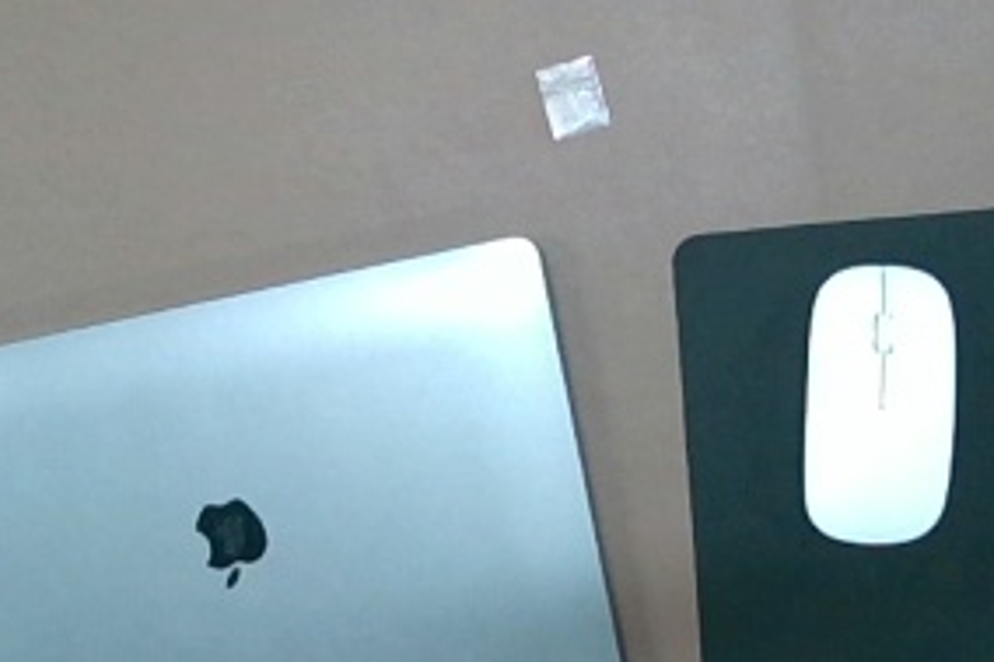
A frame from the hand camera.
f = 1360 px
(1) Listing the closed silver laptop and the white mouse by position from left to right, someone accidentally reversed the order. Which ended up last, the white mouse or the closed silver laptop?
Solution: The closed silver laptop
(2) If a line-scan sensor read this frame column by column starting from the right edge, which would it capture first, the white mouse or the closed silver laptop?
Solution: The white mouse
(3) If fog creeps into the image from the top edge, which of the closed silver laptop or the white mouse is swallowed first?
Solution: The white mouse
